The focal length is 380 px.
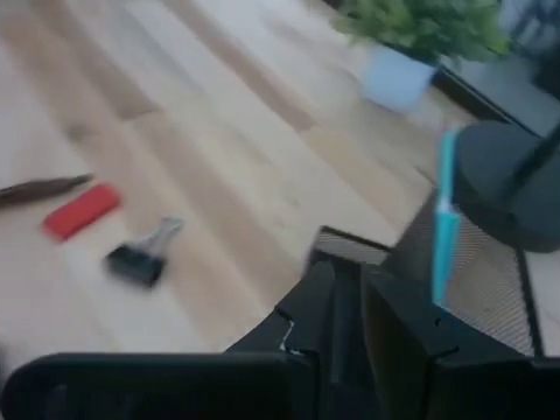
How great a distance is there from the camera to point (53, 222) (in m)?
0.266

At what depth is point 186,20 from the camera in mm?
457

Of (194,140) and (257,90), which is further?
(257,90)

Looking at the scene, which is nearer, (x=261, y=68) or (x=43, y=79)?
(x=43, y=79)

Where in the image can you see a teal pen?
(445, 216)

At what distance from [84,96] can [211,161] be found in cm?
13.2

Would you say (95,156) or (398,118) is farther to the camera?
(398,118)

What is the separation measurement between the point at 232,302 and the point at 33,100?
24.8cm

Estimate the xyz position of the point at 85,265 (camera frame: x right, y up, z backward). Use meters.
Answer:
(-0.126, -0.036, -0.256)

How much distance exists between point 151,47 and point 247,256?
0.883ft

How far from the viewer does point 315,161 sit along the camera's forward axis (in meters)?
0.351

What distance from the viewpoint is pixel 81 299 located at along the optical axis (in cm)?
24.3

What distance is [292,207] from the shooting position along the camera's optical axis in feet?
1.030

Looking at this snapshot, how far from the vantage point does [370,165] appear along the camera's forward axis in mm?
362

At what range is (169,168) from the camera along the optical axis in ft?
1.040

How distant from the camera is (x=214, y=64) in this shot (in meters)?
0.415

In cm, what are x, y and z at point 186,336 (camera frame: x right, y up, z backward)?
(-5.7, -7.8, -23.9)

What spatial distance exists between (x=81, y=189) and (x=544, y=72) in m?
3.027
